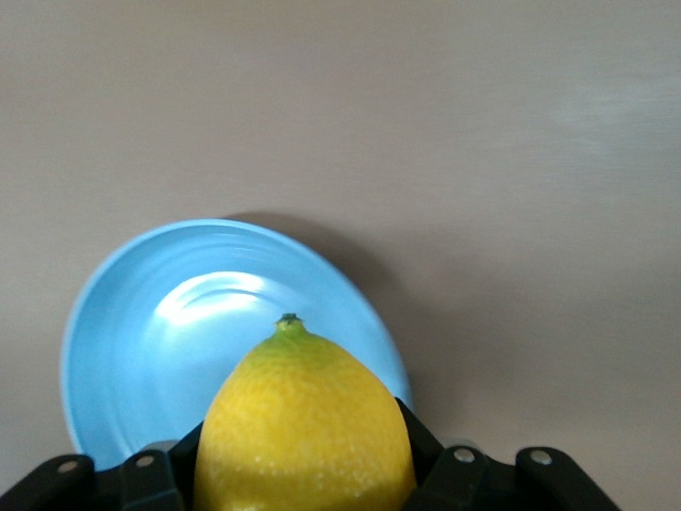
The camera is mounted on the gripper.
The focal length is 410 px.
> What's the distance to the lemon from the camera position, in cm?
10.1 centimeters.
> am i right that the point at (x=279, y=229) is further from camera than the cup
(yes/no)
Not in the image.
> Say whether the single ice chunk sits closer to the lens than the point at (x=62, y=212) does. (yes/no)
No single ice chunk in this image.
